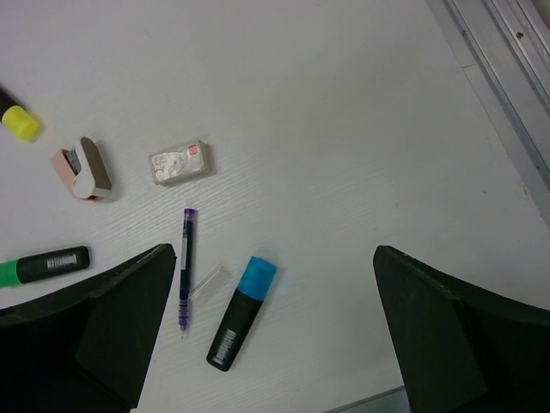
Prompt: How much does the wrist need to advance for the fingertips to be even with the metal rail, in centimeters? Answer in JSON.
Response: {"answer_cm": 22.9}

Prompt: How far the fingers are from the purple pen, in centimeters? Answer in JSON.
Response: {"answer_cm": 19.2}

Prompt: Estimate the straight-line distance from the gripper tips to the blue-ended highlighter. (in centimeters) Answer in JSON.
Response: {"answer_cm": 16.9}

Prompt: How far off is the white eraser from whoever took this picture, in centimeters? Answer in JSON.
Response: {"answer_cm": 32.0}

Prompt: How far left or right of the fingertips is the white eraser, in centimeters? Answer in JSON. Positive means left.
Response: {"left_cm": 8.9}

